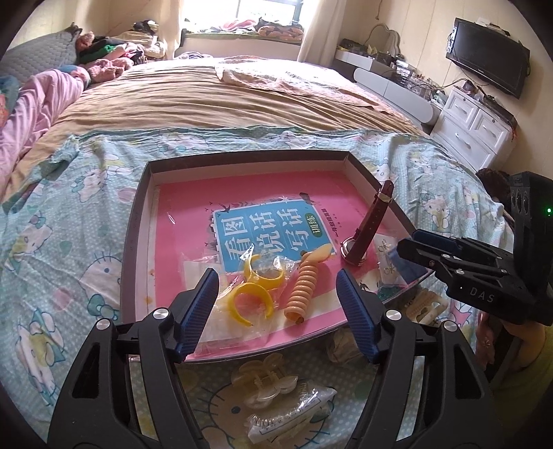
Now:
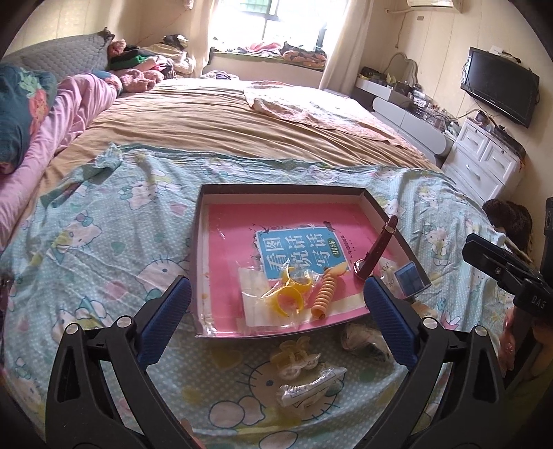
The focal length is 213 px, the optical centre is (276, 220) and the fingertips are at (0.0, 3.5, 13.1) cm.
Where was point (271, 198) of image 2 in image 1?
[234, 170]
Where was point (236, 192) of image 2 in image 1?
[191, 166]
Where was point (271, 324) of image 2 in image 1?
[230, 336]
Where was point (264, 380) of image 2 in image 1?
[228, 407]
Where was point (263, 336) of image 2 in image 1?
[214, 359]
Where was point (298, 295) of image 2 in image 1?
[265, 293]
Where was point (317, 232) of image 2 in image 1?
[291, 207]
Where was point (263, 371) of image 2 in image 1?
[225, 396]
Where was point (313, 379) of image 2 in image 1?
[290, 407]
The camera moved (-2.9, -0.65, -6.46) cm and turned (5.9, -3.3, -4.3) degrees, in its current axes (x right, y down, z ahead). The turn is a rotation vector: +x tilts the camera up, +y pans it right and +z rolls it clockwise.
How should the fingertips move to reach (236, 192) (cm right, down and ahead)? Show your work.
Same point in image 1: (191, 166)
Lens distortion: too large to triangulate
Estimated depth ≈ 32.7 cm
Right of the camera = (x - centre x) · depth / focal length = (236 - 276) · 32.7 / 213 = -6.1 cm
Down from the camera = (y - centre y) · depth / focal length = (192 - 220) · 32.7 / 213 = -4.3 cm
From the fingertips = (right, down, depth) - fingertips = (-6.1, -4.3, 32.7) - (0.0, 3.5, 13.1) = (-6.1, -7.8, 19.6) cm
Would closing now pinch that exact spot? no
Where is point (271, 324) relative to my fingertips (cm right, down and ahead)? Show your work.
Same point in image 1: (230, 336)
Lens distortion: too large to triangulate
Estimated depth ≈ 19.6 cm
Right of the camera ≈ -0.5 cm
Down from the camera ≈ 10.5 cm
From the fingertips = (right, down, depth) - fingertips = (-0.5, 10.5, 19.6) - (0.0, 3.5, 13.1) = (-0.5, 7.0, 6.5) cm
Would closing now pinch that exact spot? no
